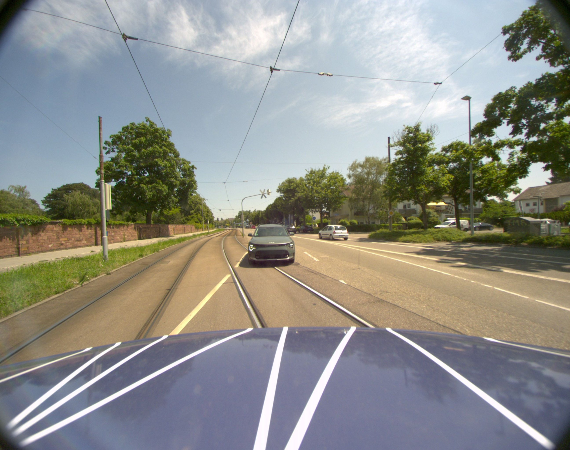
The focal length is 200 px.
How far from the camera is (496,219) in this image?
38.4 m

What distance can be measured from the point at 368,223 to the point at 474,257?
88.7ft

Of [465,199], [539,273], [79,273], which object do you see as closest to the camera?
[539,273]

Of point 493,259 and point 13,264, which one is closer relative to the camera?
point 493,259

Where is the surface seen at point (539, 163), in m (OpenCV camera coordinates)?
(12.24, -3.07, 9.67)

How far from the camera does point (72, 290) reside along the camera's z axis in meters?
5.24

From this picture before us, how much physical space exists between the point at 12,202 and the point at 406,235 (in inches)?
3503

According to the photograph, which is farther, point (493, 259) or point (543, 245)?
point (543, 245)

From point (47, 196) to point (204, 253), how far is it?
8409 cm

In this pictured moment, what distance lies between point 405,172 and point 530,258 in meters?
10.3

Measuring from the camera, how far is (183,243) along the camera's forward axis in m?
20.1

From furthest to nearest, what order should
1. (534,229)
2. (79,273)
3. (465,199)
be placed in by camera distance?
(465,199) → (534,229) → (79,273)

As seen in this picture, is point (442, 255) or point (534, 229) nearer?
point (442, 255)

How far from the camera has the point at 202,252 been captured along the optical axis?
13034 millimetres

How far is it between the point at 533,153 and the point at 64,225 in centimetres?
2745

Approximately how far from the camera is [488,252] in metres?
10.7

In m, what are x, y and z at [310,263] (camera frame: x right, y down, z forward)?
(1.02, 1.55, 8.49)

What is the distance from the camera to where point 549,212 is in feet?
140

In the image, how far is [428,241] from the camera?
15.0m

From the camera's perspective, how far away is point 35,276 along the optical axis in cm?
611

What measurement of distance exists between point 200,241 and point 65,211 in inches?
2671

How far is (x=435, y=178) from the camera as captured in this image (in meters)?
17.6

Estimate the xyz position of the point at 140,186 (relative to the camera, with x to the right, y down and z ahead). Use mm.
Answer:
(-17043, -4756, 23435)
